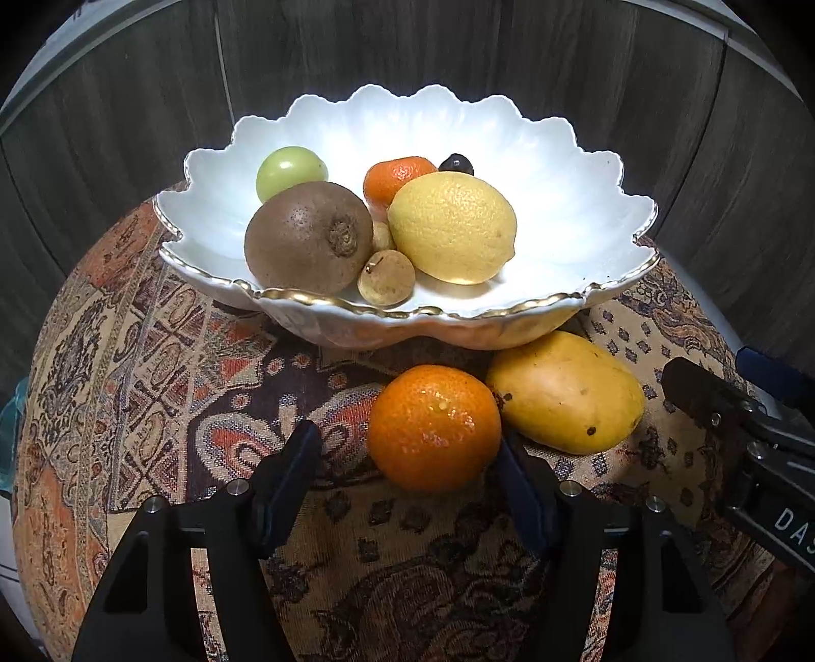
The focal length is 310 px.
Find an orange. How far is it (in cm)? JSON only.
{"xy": [434, 426], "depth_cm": 9.1}
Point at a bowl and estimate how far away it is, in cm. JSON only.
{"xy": [578, 253], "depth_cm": 15.2}
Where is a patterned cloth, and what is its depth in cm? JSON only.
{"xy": [165, 391], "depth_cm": 12.4}
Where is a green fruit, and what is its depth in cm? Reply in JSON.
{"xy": [290, 166], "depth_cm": 15.8}
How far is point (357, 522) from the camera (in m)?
0.101
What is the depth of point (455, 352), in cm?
14.4
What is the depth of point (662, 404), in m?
0.122
